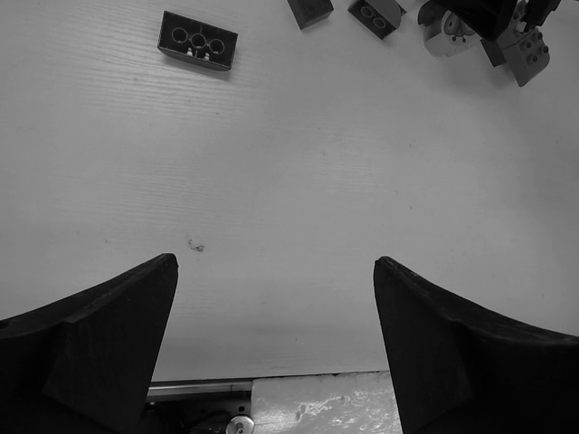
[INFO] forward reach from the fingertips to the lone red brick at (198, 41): 9 inches
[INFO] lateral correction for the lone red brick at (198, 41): left
